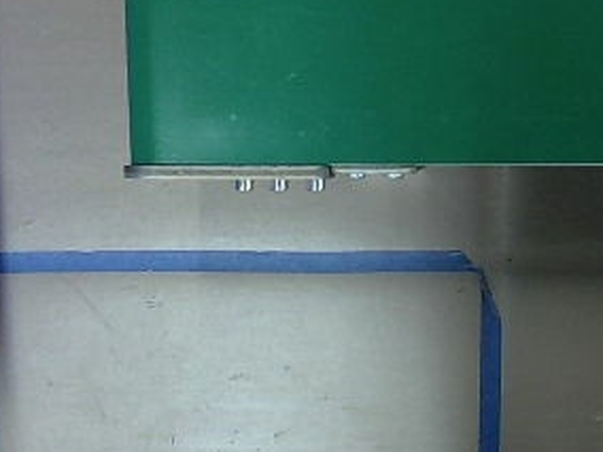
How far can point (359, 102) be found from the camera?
0.383m

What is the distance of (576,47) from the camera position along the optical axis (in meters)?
0.371

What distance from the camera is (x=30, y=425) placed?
0.483 metres

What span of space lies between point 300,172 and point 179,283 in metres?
0.110

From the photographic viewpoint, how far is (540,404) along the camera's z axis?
45.2cm

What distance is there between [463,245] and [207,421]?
0.485 feet

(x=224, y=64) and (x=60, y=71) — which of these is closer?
(x=224, y=64)

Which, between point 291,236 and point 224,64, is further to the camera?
point 291,236

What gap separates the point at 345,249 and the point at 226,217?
57 millimetres

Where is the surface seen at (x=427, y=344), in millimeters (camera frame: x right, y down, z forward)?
(59, 56, 457)

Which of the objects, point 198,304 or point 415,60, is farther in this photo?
point 198,304

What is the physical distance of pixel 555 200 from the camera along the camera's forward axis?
444mm

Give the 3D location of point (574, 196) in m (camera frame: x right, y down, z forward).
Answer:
(0.125, -0.014, 0.443)

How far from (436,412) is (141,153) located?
0.182 m

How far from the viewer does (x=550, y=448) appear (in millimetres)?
453

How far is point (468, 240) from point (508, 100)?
9.3 cm

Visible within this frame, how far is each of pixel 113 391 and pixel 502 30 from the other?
24.7 cm

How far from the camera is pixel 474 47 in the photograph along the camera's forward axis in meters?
0.377

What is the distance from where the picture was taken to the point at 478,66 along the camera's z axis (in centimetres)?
37.7

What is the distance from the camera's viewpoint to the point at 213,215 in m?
0.464

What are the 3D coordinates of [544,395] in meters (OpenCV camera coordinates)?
(0.114, 0.080, 0.451)
